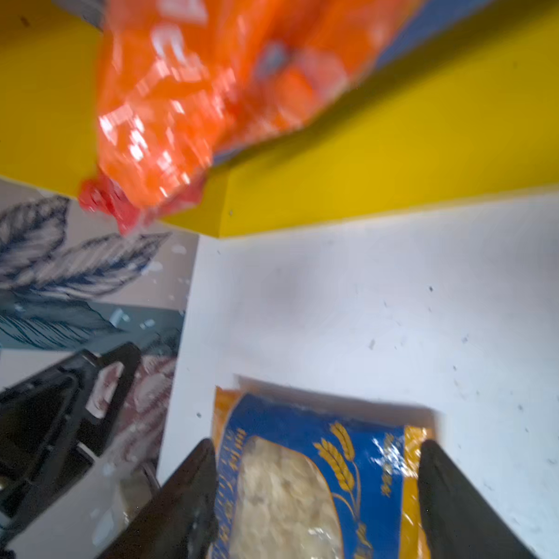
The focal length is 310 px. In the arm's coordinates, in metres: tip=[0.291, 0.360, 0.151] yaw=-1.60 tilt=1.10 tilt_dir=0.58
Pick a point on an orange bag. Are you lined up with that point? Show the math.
Orange bag: pixel (218, 74)
Where the gripper would land if lowered straight down: (496, 432)
Gap right in the image ≈ -0.025 m
Gap up in the image ≈ 0.138 m
Image right, in the arm's axes = (cos(yaw), sin(yaw)) = (cos(-1.60), sin(-1.60)) = (-0.029, -1.000)
Image up, in the arm's axes = (-sin(yaw), cos(yaw)) = (1.000, -0.029)
Move = gap right × image right + gap up × image up = -0.025 × (-0.029, -1.000) + 0.138 × (1.000, -0.029) = (0.139, 0.021) m
New position = tip + move = (0.291, 0.360) + (0.139, 0.021) = (0.430, 0.381) m
Distance to move = √(0.139² + 0.021²) = 0.141 m
Lined up (within 0.02 m)? 0.141 ≥ 0.02, so no
